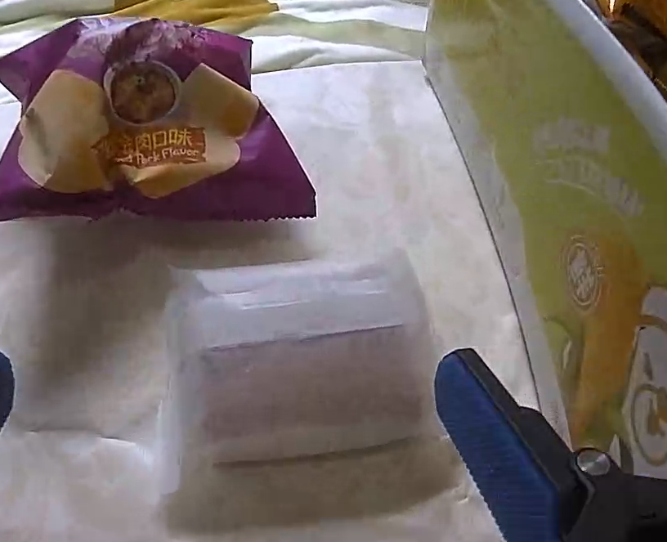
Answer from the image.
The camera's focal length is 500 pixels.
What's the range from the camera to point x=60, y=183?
~144 mm
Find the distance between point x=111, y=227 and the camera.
~187 mm
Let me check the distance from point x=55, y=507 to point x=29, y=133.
~129 mm
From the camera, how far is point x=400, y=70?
~252 mm
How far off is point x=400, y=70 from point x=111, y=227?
~168 mm
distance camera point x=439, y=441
~162 mm
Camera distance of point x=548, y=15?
~129 mm
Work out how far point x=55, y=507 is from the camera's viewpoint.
~135 mm
